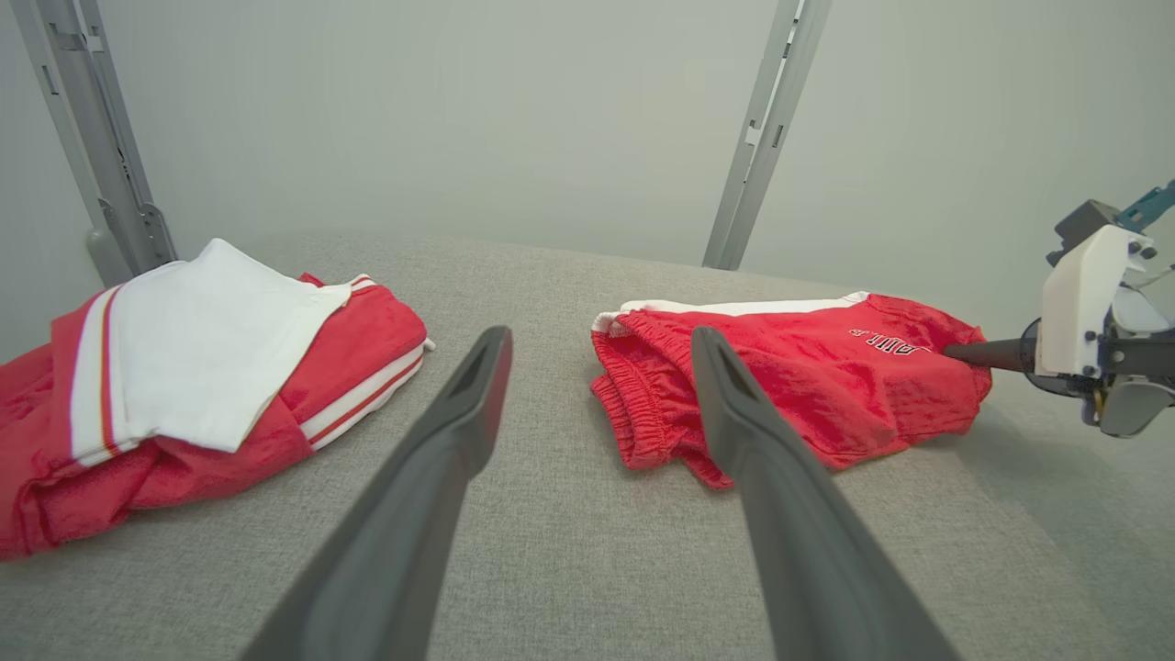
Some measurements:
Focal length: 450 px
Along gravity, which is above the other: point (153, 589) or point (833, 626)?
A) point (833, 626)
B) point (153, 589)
A

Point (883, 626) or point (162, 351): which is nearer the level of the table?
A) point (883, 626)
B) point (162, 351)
B

